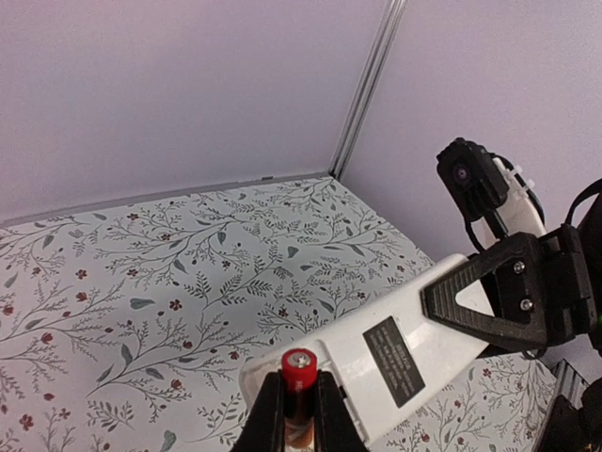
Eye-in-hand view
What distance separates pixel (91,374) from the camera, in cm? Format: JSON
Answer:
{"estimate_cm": 26.8}
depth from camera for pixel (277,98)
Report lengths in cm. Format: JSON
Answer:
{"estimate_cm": 62.1}
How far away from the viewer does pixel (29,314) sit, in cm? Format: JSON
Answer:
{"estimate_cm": 28.5}
